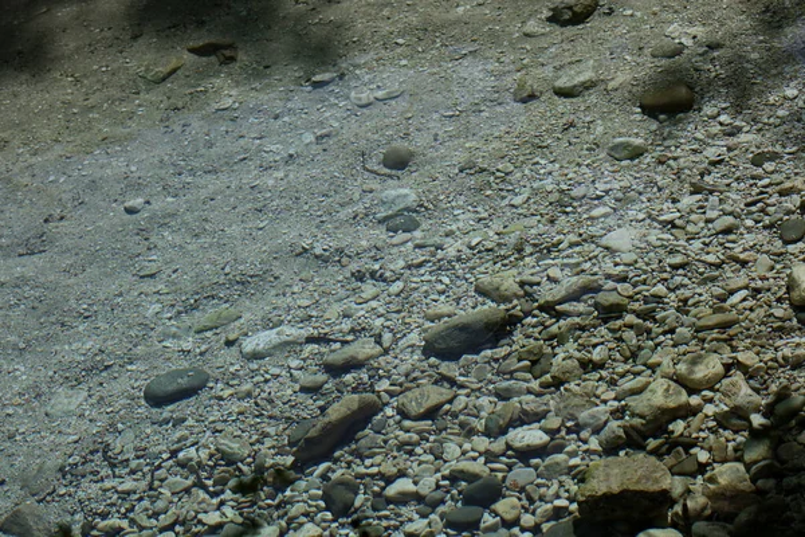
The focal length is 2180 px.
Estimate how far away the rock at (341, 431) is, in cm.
420.0
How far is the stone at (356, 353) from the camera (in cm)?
434.7
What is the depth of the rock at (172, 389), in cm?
439.5
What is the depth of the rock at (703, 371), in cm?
407.1
